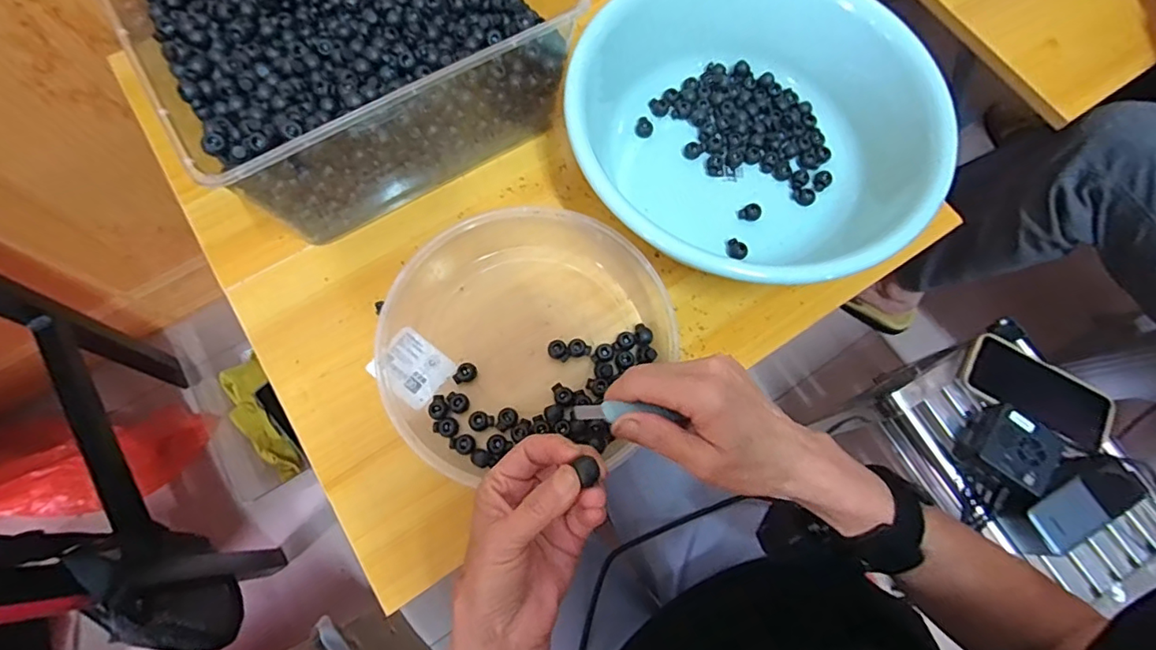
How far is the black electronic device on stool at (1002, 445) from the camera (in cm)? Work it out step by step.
Opposite edges: (965, 424), (1055, 472)
Actual size across the view ≈ 11.2 cm
Size in the image = √((1055 − 965)² + (472 − 424)²) = 102 px
Focal length ≈ 560 px
Depth = focal length × actual size / size in the image = 560 × 11.2 / 102 = 61.5 cm
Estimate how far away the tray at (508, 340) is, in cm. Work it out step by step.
Opposite edges: (373, 344), (680, 344)
Actual size across the view ≈ 24.9 cm
Size in the image = 680 − 373 = 307 px
Depth = focal length × actual size / size in the image = 560 × 24.9 / 307 = 45.4 cm
